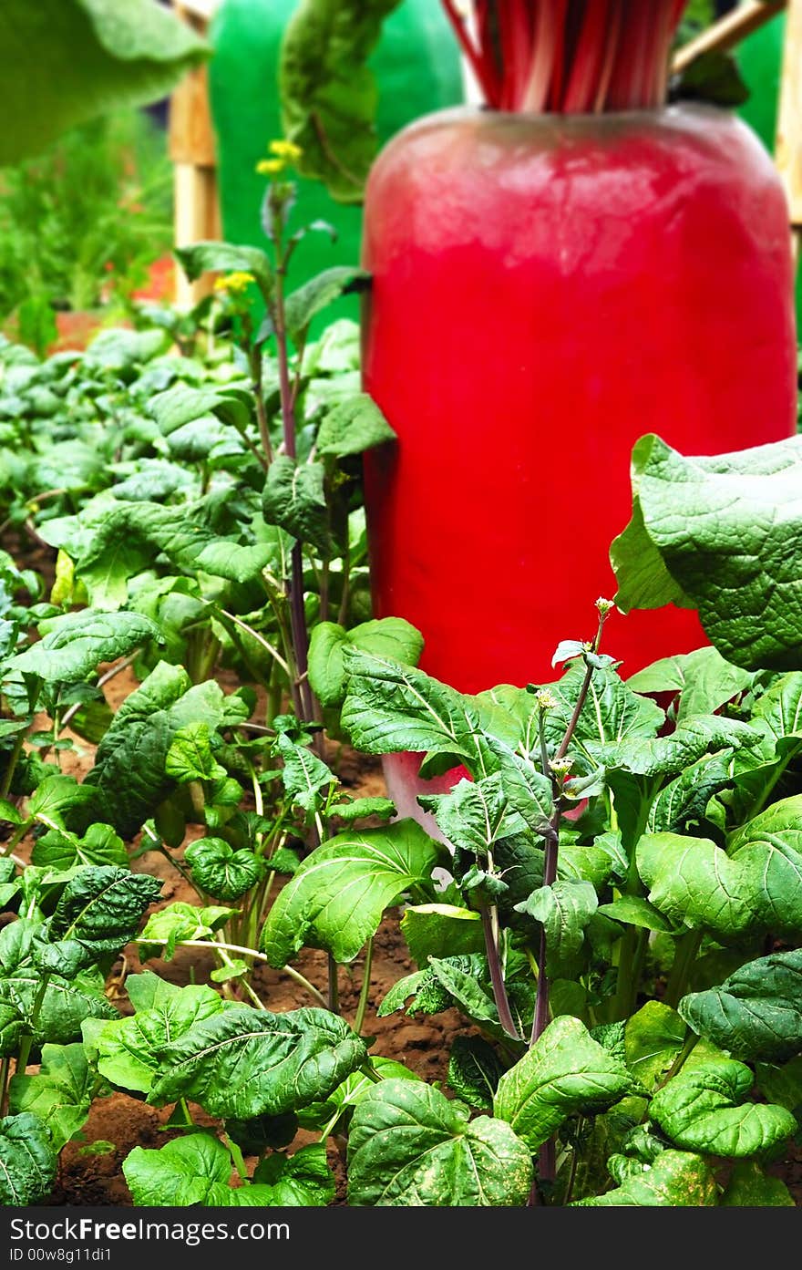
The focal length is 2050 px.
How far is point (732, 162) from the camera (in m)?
1.667
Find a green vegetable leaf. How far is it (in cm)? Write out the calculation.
Pixel: (259, 1062)
Edge pixels: (155, 1082), (365, 1047)
Size in pixels = √((365 - 155)² + (1082 - 1047)²) = 213 px
True size ≈ 13.3 cm
Depth = focal length × true size / size in pixels = 2050 × 13.3 / 213 = 128.0 cm
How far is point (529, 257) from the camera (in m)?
1.649
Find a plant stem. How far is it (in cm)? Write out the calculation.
Pixel: (498, 975)
Edge pixels: (482, 904), (513, 1039)
Size in pixels = √((513 - 482)² + (1039 - 904)²) = 139 px
True size ≈ 8.8 cm
Depth = focal length × true size / size in pixels = 2050 × 8.8 / 139 = 129.8 cm
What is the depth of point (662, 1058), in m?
1.347
